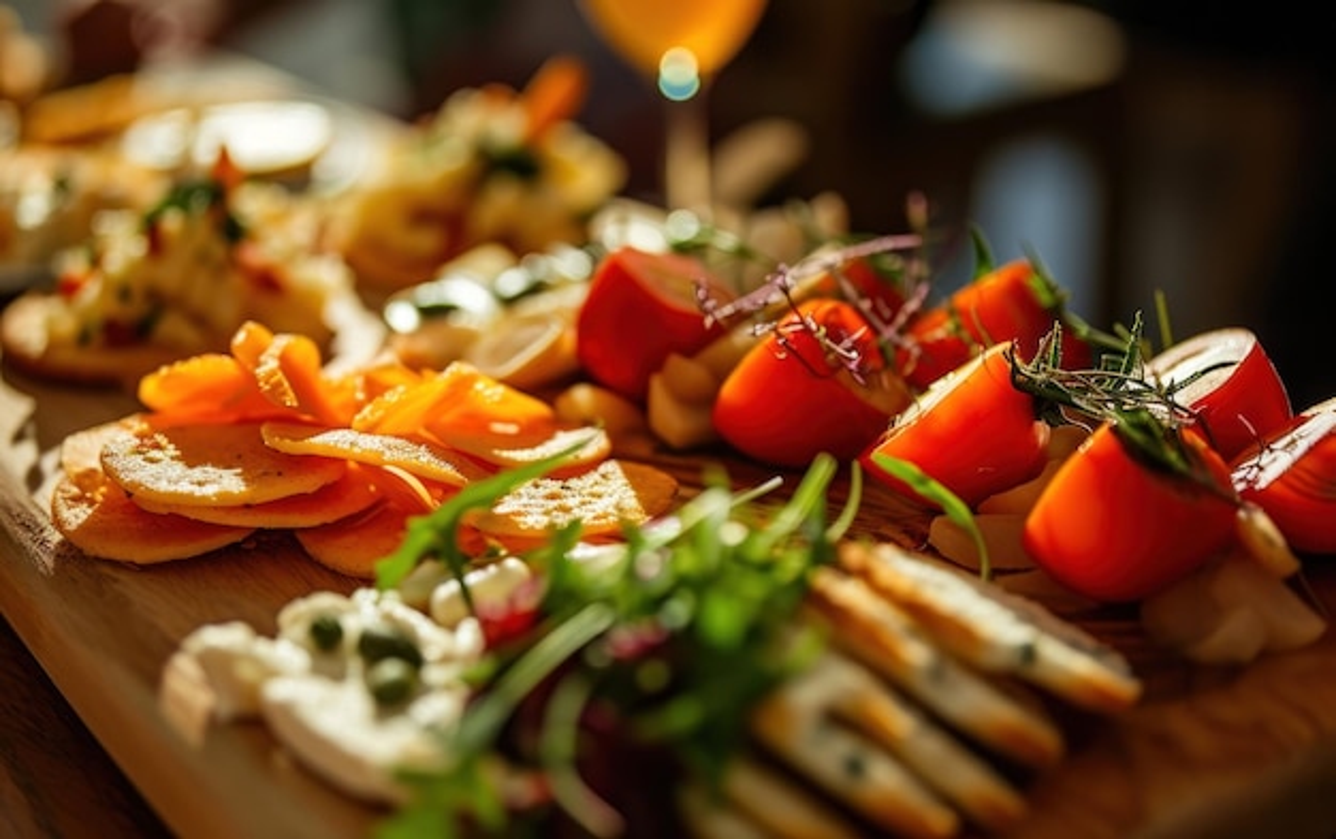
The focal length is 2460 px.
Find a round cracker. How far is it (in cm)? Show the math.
Position in the image: (284, 507)
Edge pixels: (139, 504), (378, 496)
Size in the image = √((378 - 139)² + (504 - 496)²) = 239 px
Actual size ≈ 5.2 cm
Distance from the camera = focal length · actual size / size in the image = 2460 · 5.2 / 239 = 53.5 cm
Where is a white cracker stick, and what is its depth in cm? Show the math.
Position in the image: (997, 628)
Edge pixels: (841, 547), (1138, 699)
Size in the image = √((1138 - 841)² + (699 - 547)²) = 334 px
Actual size ≈ 6.0 cm
Distance from the camera = focal length · actual size / size in the image = 2460 · 6.0 / 334 = 44.2 cm
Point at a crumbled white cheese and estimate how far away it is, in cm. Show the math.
Position in the image: (357, 731)
Edge pixels: (263, 714), (442, 748)
Size in the image = √((442 - 263)² + (748 - 714)²) = 182 px
Actual size ≈ 3.2 cm
Distance from the camera = focal length · actual size / size in the image = 2460 · 3.2 / 182 = 43.3 cm
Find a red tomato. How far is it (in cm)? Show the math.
Position in the image: (1130, 519)
Edge pixels: (1023, 541), (1234, 498)
Size in the image = √((1234 - 1023)² + (541 - 498)²) = 215 px
Actual size ≈ 4.2 cm
Distance from the camera = focal length · actual size / size in the image = 2460 · 4.2 / 215 = 48.1 cm
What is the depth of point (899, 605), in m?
0.444
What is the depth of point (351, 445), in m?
0.529
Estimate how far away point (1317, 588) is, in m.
0.510
